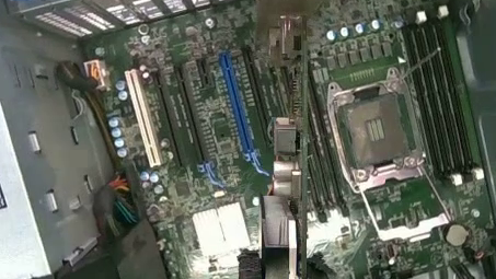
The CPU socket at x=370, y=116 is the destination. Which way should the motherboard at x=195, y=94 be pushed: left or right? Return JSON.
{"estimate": "right"}

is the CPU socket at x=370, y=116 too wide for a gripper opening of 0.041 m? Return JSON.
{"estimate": true}

